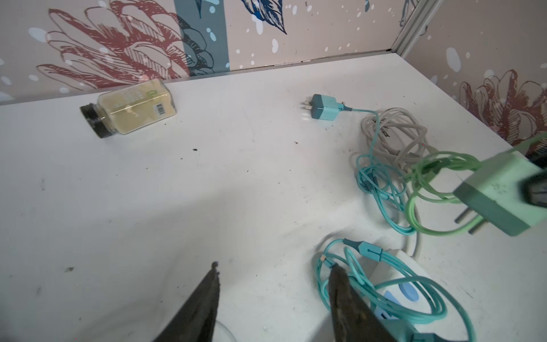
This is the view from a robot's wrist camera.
Would the jar need to be nudged right or left to be horizontally centred in the image?

right

if the gripper stays where it is, does the teal plug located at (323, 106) have to go left to line up with it? Reply YES or NO.

YES.

Does 13 cm of forward motion overshoot the jar, in terms of where the gripper's fingertips end up? Reply YES or NO.

NO.

